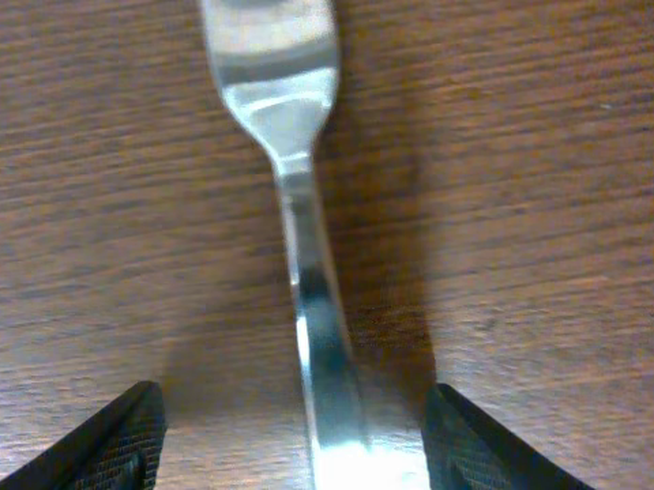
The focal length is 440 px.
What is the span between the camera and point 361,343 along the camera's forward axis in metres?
0.10

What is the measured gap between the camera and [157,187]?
0.09 metres

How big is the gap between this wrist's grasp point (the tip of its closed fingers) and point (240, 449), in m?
0.02

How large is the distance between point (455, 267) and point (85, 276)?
3.19 inches

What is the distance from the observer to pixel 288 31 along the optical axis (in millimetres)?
85

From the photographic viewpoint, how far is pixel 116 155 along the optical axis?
91 mm

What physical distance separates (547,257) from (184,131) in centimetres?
8.3

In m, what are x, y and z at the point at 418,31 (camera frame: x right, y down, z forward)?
(0.019, -0.044, 0.093)

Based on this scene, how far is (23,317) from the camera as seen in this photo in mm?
92

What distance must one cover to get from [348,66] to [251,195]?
34 millimetres

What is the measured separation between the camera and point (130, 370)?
0.313 ft

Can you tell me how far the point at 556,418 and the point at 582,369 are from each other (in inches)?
0.49

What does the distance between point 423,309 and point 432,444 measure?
0.090 ft

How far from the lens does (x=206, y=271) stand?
0.09 meters

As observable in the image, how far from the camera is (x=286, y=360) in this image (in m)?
0.10

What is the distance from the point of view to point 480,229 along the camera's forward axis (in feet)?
0.32

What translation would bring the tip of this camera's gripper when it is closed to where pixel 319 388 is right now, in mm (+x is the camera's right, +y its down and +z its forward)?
(7, -3, 1)

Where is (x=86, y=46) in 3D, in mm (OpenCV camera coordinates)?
(-51, -42, 88)

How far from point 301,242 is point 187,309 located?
0.03 meters

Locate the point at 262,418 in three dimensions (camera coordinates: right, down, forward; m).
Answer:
(-0.015, 0.039, 0.099)

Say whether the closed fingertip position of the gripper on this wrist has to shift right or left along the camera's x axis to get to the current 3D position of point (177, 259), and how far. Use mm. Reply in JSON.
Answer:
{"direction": "left", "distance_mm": 24}
